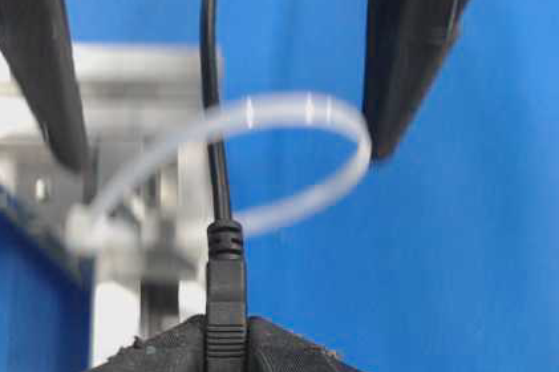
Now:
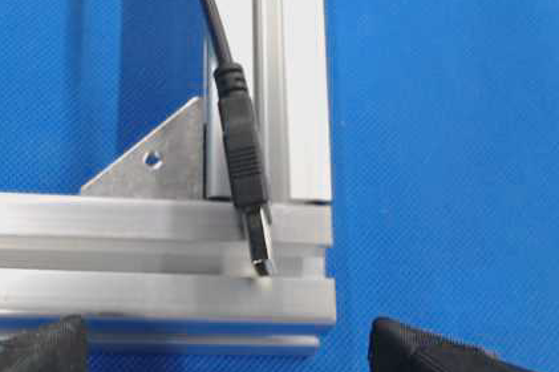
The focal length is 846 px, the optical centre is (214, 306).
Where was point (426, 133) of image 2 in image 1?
out of view
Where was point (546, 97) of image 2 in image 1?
out of view
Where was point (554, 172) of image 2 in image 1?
out of view
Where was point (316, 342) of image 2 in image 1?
out of view
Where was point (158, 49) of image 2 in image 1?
out of view
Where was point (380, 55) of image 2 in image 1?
out of view
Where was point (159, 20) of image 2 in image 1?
out of view
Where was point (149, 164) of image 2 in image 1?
out of view
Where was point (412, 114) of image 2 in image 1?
out of view
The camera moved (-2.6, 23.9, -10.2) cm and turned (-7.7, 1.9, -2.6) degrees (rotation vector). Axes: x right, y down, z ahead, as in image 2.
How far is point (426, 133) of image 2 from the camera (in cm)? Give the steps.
Same point in image 1: out of view, so can't triangulate
Depth ~ 24.0 cm
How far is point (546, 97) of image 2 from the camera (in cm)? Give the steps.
Same point in image 1: out of view, so can't triangulate
Depth ~ 24.9 cm
